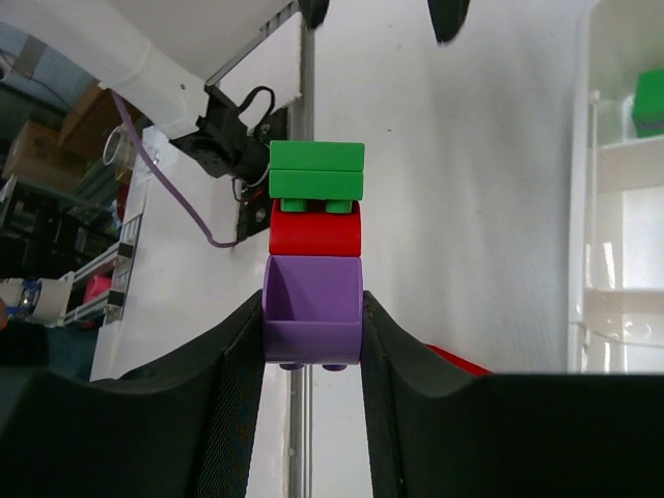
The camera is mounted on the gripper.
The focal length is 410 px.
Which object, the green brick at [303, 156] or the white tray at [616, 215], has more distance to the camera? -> the white tray
